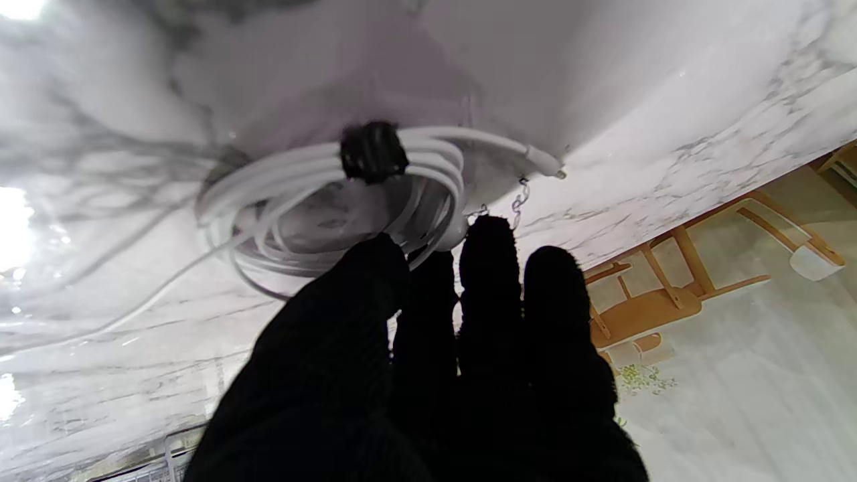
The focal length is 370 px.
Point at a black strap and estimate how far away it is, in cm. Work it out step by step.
Position in the image: (373, 156)
Edge pixels: (341, 161), (401, 145)
Size in the image = sqrt((401 - 341)^2 + (161 - 145)^2) = 62 px
True size ≈ 1.2 cm
Depth = focal length * true size / size in the image = 370 * 1.2 / 62 = 7.2 cm
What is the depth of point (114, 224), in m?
0.07
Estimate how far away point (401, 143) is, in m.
0.07
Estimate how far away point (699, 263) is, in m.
0.59
